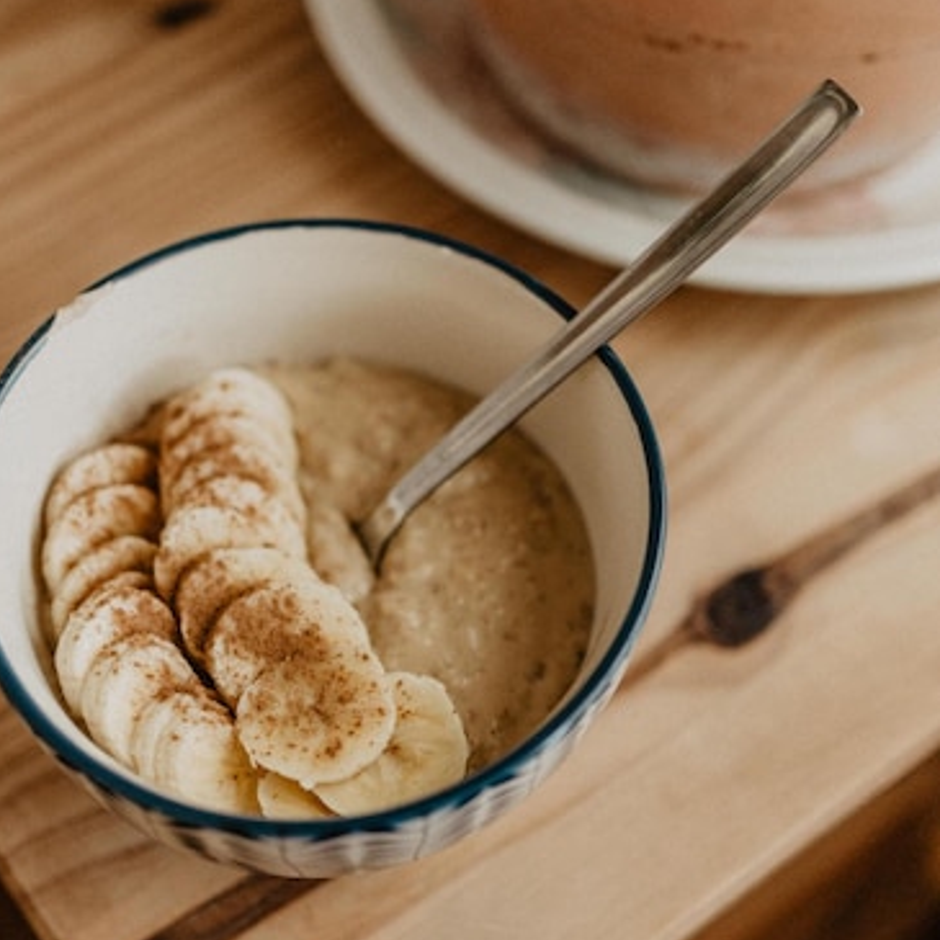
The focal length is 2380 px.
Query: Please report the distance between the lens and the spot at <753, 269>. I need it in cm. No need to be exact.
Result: Maybe 55cm.
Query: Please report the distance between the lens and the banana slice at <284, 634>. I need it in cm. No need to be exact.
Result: Maybe 46cm.
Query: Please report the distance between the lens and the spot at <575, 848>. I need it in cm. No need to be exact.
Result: Maybe 49cm.
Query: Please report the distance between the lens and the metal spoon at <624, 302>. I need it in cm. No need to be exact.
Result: Maybe 47cm.
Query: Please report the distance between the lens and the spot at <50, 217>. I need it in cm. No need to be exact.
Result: Maybe 58cm.
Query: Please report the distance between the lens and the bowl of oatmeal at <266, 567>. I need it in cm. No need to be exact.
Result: Maybe 47cm.
